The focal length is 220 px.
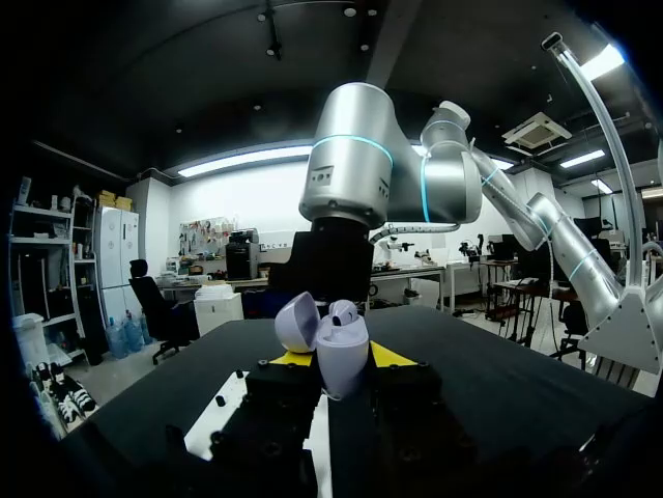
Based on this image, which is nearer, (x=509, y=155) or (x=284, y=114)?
(x=284, y=114)

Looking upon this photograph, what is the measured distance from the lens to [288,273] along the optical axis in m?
0.222

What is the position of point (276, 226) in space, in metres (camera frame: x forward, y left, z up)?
(3.057, 1.032, 0.507)

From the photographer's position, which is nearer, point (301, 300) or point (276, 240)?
point (301, 300)

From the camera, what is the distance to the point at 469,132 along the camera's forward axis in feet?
9.136

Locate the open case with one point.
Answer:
[333, 342]

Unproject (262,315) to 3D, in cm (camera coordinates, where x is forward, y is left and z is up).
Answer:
(259.4, 107.5, -69.5)

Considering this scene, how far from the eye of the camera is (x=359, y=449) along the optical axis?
0.502 feet

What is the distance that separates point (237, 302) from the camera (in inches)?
84.88

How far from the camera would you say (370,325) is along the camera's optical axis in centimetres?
56.0

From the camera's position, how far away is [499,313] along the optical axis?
7.505 feet

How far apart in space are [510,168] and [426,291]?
3366mm

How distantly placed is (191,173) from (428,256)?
3.725m

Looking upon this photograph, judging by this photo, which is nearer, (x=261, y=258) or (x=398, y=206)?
(x=398, y=206)

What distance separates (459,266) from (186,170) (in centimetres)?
430.8

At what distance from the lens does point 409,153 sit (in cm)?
23.5

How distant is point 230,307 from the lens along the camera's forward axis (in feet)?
6.295

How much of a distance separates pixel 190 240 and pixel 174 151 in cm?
156.3
